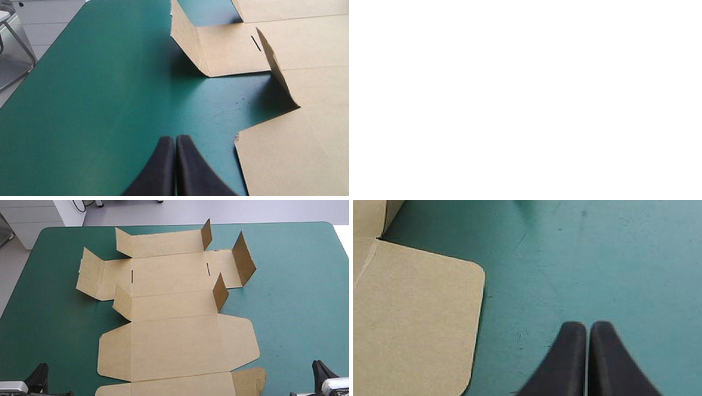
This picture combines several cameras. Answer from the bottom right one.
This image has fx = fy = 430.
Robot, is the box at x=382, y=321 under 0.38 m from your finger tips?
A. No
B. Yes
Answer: B
